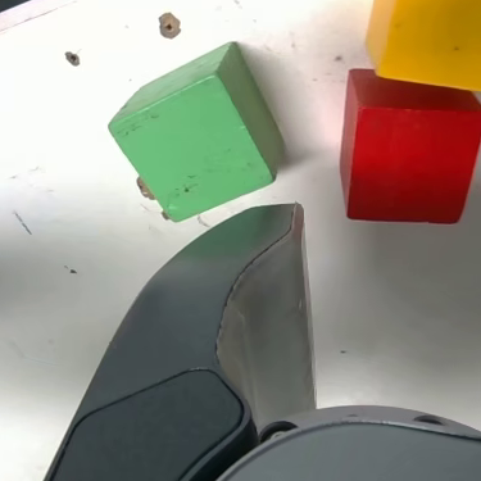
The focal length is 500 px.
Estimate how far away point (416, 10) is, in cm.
13.4
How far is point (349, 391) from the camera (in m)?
0.288
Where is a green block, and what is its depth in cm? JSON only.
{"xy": [196, 132], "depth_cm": 15.4}
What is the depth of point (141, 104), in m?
0.155
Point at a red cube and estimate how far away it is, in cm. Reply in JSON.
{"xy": [411, 143], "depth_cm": 15.5}
